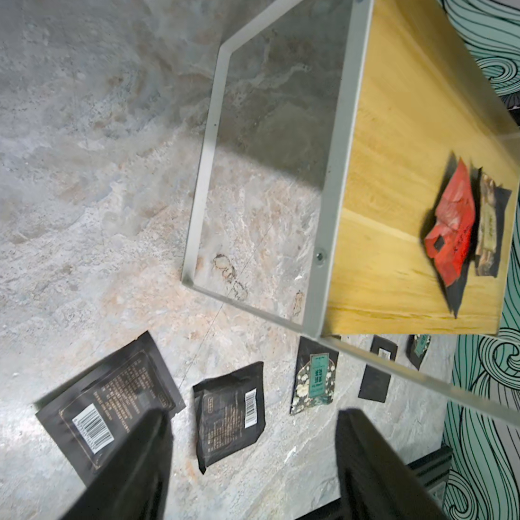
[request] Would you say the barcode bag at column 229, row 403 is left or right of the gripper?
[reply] left
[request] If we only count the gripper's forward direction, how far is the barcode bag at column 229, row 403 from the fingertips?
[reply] 15.6 centimeters
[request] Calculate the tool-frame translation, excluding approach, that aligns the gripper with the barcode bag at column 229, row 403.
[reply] 2.4 centimeters to the left and 18.9 centimeters down
